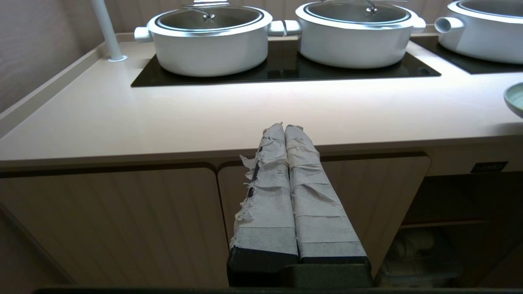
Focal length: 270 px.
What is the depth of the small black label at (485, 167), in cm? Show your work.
Real span ~ 6.6 cm
Endpoints: (473, 168), (504, 166)
Span in the image = sqrt((504 - 473)**2 + (168 - 166)**2) = 31 px
Distance from the camera = focal length * real span / span in the image = 270 * 6.6 / 31 = 57.5 cm
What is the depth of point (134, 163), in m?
0.48
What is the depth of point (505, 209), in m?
0.80
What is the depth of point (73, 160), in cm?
46.4
